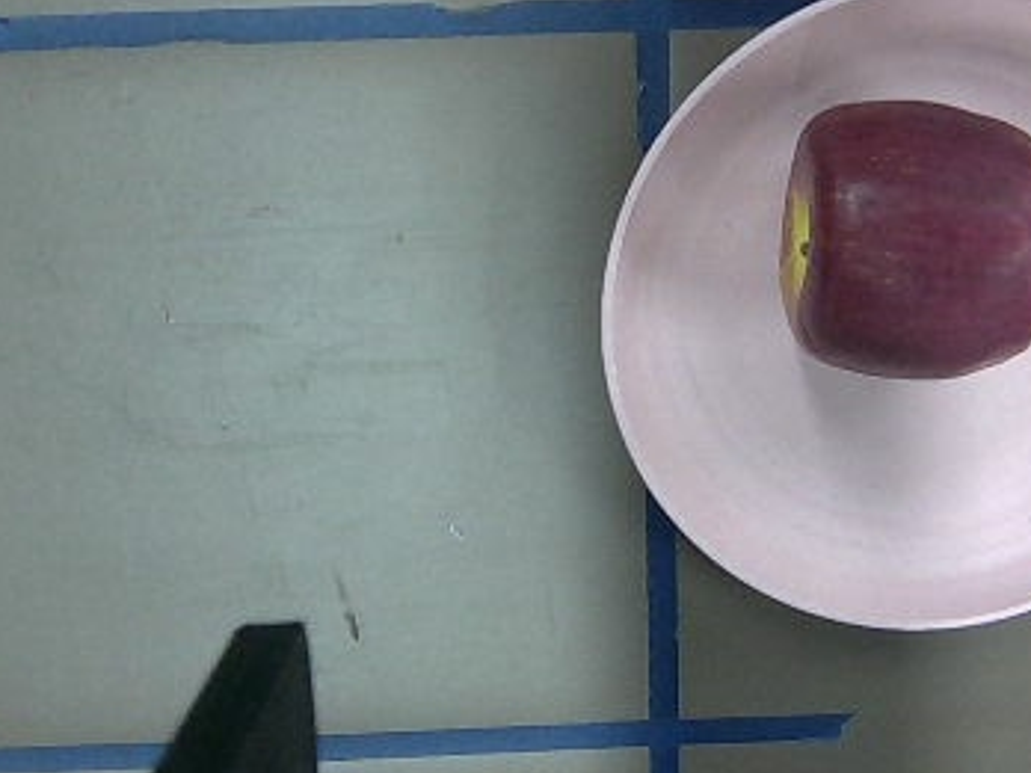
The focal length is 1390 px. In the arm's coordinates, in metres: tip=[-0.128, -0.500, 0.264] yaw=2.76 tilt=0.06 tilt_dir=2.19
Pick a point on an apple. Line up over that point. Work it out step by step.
Apple: at (919, 202)
Going straight down, the gripper lands at: (643, 249)
Offset right in the image ≈ 0.067 m
Offset up in the image ≈ 0.021 m
Image right, in the arm's axes = (cos(yaw), sin(yaw)) = (cos(2.76), sin(2.76)) = (-0.928, 0.372)
Image up, in the arm's axes = (-sin(yaw), cos(yaw)) = (-0.372, -0.928)
Move = offset right × image right + offset up × image up = 0.067 × (-0.928, 0.372) + 0.021 × (-0.372, -0.928) = (-0.070, 0.005) m
New position = tip + move = (-0.128, -0.500) + (-0.070, 0.005) = (-0.198, -0.495) m
Distance to move = √((-0.070)² + 0.005²) = 0.070 m
Lined up already (within 0.02 m)? 0.070 ≥ 0.02, so no
